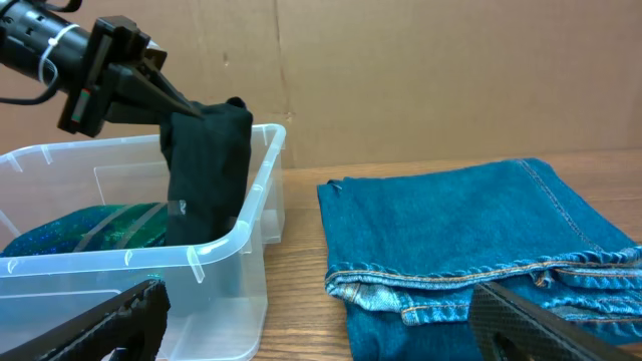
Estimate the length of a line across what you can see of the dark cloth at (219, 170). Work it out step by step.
Physical size ~ 7.3 cm
Endpoints: (170, 173), (248, 169)
Apparent size = sqrt((248 - 170)**2 + (173 - 169)**2) = 78 px
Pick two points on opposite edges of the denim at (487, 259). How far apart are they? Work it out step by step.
Physical size ~ 26.1 cm
Endpoints: (326, 277), (634, 243)
Apparent size = sqrt((634 - 326)**2 + (277 - 243)**2) = 310 px
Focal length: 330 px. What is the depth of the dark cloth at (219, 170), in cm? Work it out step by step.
Depth = focal length * physical size / apparent size = 330 * 7.3 / 78 = 30.9 cm
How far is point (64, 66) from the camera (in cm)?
25.8
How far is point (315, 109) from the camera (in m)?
0.603
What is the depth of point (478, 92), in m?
0.570
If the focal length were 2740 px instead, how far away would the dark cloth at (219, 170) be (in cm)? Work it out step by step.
Depth = focal length * physical size / apparent size = 2740 * 7.3 / 78 = 256.4 cm
